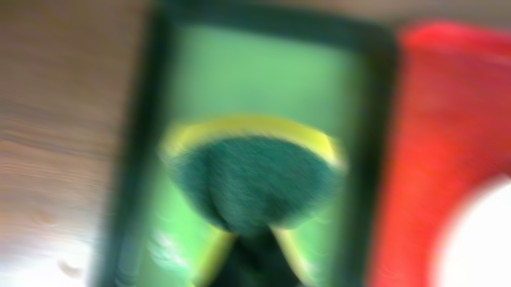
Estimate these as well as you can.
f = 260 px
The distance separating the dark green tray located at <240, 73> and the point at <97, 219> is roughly 6.9 inches.
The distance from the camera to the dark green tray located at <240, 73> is 8.8 inches.
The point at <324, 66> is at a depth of 8.8 inches.
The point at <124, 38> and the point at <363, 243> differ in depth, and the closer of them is the point at <363, 243>.
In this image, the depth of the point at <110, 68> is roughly 9.1 inches.
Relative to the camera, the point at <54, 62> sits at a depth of 9.1 inches.
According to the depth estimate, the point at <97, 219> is 8.6 inches from the camera.
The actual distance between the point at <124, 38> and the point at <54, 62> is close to 2.6 inches.
